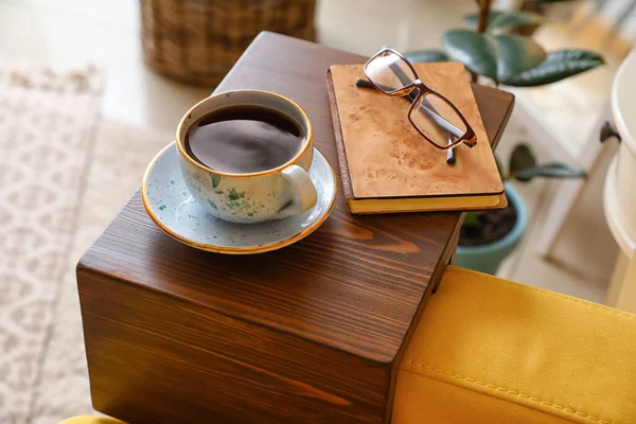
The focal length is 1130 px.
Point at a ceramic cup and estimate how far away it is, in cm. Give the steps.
Location: (252, 186)
Edges: (187, 112), (302, 212)
Apparent span = √((302 - 187)² + (212 - 112)²) = 152 px
Real span ≈ 11.5 cm
Depth = focal length × real span / apparent span = 1130 × 11.5 / 152 = 85.5 cm
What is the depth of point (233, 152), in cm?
86.9
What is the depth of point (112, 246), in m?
0.886
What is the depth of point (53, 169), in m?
1.663
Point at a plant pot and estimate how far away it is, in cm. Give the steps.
Location: (498, 247)
Edges: (472, 268), (525, 202)
Apparent span = √((525 - 472)² + (268 - 202)²) = 85 px
Real span ≈ 10.4 cm
Depth = focal length × real span / apparent span = 1130 × 10.4 / 85 = 138.3 cm
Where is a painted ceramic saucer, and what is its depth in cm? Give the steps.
Location: (219, 231)
Edges: (143, 204), (325, 218)
Apparent span = √((325 - 143)² + (218 - 204)²) = 183 px
Real span ≈ 14.3 cm
Depth = focal length × real span / apparent span = 1130 × 14.3 / 183 = 88.3 cm
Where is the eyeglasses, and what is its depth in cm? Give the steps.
Location: (423, 102)
Edges: (371, 56), (472, 146)
Apparent span = √((472 - 371)² + (146 - 56)²) = 135 px
Real span ≈ 11.8 cm
Depth = focal length × real span / apparent span = 1130 × 11.8 / 135 = 98.8 cm
